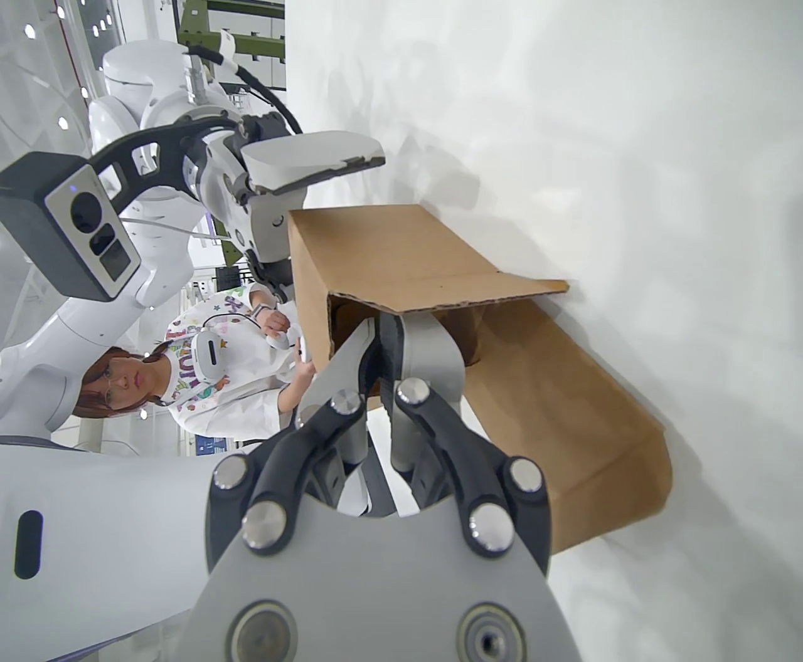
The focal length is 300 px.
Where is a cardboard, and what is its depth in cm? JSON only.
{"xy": [539, 396], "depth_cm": 12.3}
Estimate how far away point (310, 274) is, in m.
0.12
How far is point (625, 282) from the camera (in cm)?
8.6
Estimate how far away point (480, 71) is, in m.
0.12
